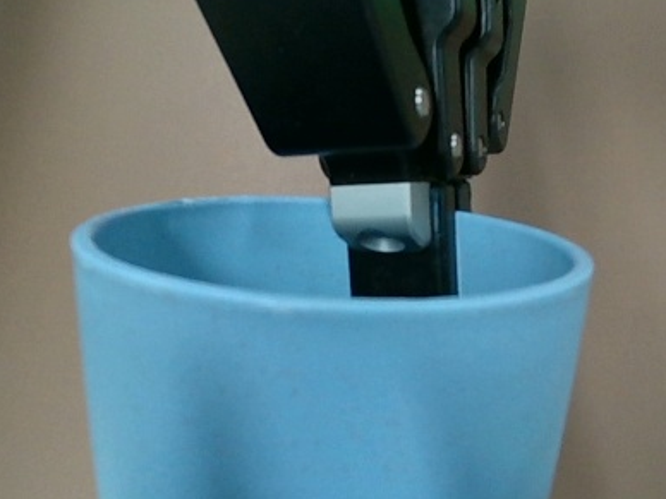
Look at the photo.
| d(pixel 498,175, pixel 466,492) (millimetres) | 462 |
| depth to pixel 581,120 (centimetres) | 53.7 |
